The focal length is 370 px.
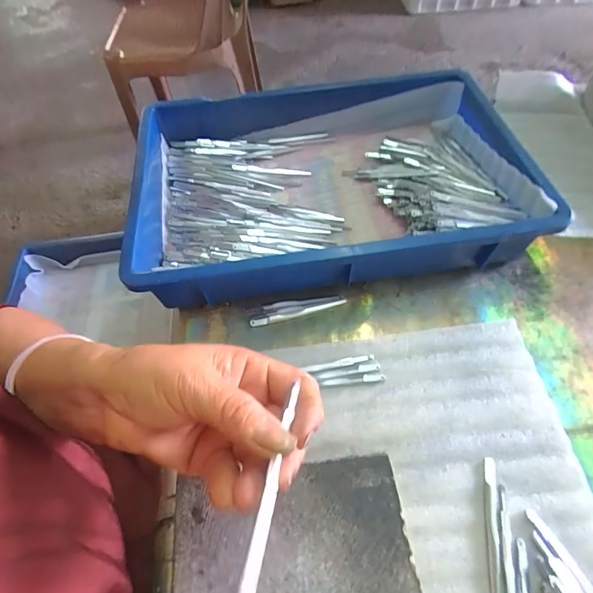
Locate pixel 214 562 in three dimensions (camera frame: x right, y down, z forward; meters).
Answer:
(-0.052, 0.168, 0.234)

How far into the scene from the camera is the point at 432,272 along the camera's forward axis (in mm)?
399

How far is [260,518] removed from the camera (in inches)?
6.02

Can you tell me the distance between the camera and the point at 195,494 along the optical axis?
0.847 ft

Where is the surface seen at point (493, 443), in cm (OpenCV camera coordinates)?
(16.7, 12.5, 31.4)

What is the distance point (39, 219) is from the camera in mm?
1337

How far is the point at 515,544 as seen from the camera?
0.27 m

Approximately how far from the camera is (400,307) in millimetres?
391

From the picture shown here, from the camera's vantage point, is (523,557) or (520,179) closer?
(523,557)

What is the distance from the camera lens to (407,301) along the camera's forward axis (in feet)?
1.30

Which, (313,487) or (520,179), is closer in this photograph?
(313,487)

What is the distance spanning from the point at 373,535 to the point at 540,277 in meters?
0.33

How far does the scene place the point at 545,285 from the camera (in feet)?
1.32

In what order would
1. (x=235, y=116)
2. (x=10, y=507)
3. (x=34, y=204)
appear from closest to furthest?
(x=10, y=507)
(x=235, y=116)
(x=34, y=204)

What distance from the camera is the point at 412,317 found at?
0.39 metres

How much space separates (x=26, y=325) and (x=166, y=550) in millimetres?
207

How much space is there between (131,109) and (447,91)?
928 millimetres

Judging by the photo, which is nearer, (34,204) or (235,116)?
(235,116)

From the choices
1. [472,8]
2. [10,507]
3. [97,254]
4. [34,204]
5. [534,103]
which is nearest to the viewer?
[10,507]

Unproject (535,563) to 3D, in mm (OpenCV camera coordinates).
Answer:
(172, 191, 267)

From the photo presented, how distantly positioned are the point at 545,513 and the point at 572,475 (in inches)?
1.64

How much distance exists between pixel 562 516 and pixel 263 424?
26.7 cm

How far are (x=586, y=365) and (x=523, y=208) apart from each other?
16.7 cm
